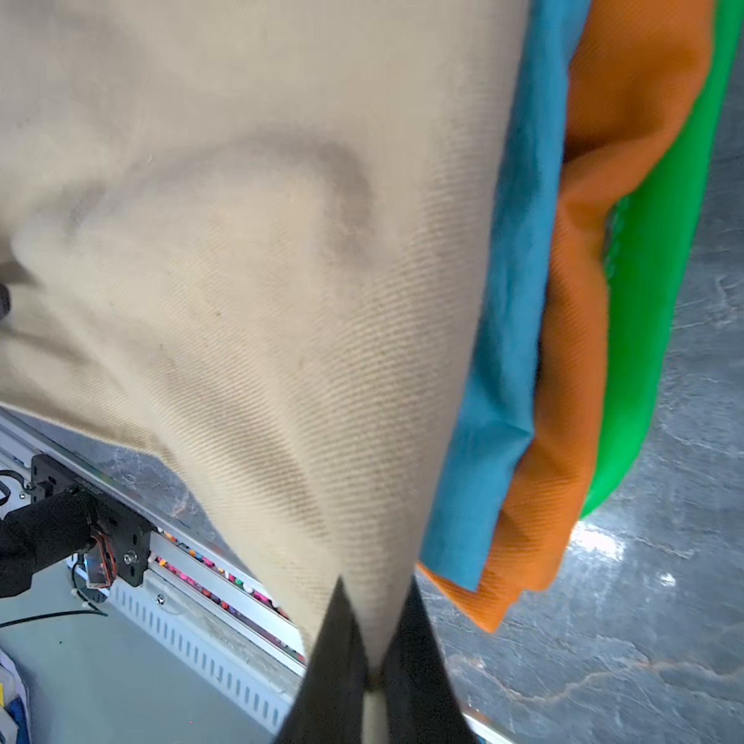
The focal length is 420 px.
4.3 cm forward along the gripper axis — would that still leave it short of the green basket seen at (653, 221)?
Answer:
yes
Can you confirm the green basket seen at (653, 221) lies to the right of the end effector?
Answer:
yes
